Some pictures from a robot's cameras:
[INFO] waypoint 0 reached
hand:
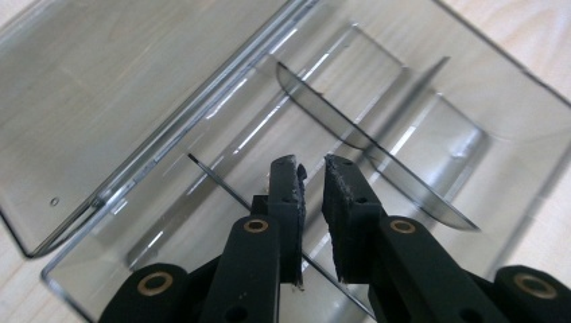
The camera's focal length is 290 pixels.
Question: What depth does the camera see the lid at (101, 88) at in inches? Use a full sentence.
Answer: Measured from the camera, the lid at (101, 88) is 6.1 in away.

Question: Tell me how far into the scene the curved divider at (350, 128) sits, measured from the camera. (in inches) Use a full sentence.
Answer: Judging by eye, the curved divider at (350, 128) is 5.8 in from the camera.

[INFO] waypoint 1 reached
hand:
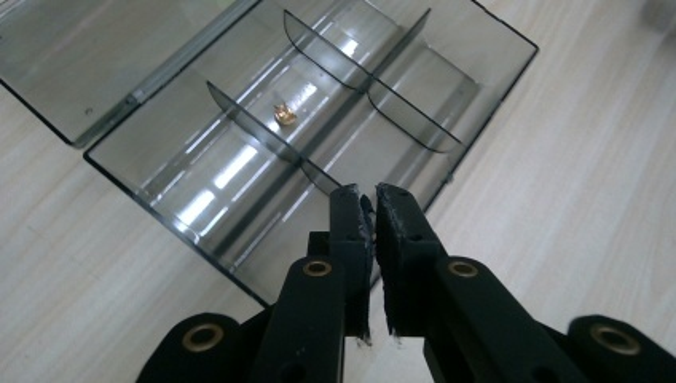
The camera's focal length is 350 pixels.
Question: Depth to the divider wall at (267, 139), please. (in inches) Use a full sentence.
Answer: The distance from the camera to the divider wall at (267, 139) comes out to 7.4 in.

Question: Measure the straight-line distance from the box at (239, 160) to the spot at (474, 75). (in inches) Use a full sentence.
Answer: The Euclidean distance from the box at (239, 160) to the spot at (474, 75) measures 6.1 in.

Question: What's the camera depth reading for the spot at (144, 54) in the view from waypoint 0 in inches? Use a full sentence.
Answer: The distance from the camera to the spot at (144, 54) in the view from waypoint 0 comes out to 6.3 in.

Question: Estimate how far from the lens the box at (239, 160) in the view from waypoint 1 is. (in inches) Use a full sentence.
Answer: Looking through the camera, the box at (239, 160) in the view from waypoint 1 is about 7.4 in away.

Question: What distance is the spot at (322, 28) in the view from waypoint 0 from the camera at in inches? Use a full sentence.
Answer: The z-distance from the camera to the spot at (322, 28) in the view from waypoint 0 is 6.7 in.

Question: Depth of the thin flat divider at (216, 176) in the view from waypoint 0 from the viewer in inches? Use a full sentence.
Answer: The camera sees the thin flat divider at (216, 176) in the view from waypoint 0 at a depth of 5.9 in.

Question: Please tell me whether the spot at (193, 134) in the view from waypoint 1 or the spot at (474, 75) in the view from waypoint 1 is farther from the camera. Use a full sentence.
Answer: Of the pair the spot at (193, 134) in the view from waypoint 1 and the spot at (474, 75) in the view from waypoint 1, the one farther out is the spot at (474, 75) in the view from waypoint 1.

